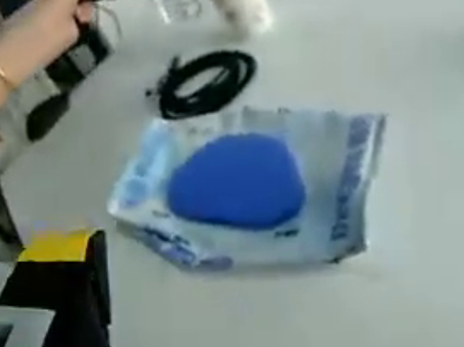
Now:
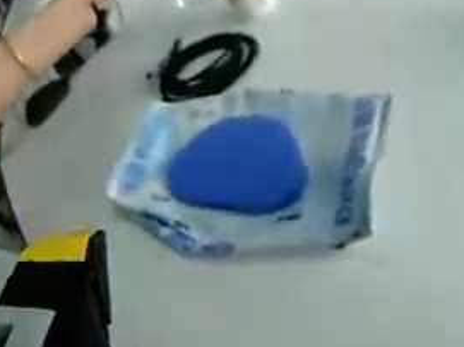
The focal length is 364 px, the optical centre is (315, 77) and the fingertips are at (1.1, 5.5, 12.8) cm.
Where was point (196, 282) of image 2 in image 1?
[195, 297]
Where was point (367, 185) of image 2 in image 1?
[361, 203]
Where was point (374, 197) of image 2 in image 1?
[369, 215]
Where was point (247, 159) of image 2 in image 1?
[245, 177]
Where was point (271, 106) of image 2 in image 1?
[268, 125]
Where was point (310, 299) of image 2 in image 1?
[308, 313]
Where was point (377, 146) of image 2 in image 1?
[372, 164]
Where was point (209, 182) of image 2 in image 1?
[207, 197]
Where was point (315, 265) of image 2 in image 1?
[312, 279]
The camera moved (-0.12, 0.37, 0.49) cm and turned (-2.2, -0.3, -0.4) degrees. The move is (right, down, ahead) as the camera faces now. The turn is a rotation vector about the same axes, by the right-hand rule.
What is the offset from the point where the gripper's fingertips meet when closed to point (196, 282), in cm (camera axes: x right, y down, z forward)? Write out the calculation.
In image 1: (195, 297)
Lens distortion: too large to triangulate
Depth ≈ 18.3 cm
Right of the camera ≈ -7.1 cm
Down from the camera ≈ 12.3 cm
Offset = (right, down, depth) − fingertips = (-7.1, 12.3, 18.3) − (1.1, 5.5, 12.8) = (-8.2, 6.8, 5.5) cm
Between the fingers? no
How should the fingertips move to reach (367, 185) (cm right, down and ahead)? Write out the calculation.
In image 1: (361, 203)
Lens distortion: small
With the camera's turn undone = (361, 203) rotated by (2.2, 0.3, 0.4) degrees = (362, 188)
Parallax in x = 362 − 367 = -5 px, too small to triangulate
Depth ≈ 17.4 cm
Right of the camera ≈ 2.6 cm
Down from the camera ≈ 5.4 cm
Offset = (right, down, depth) − fingertips = (2.6, 5.4, 17.4) − (1.1, 5.5, 12.8) = (1.5, -0.1, 4.6) cm
Between the fingers? no
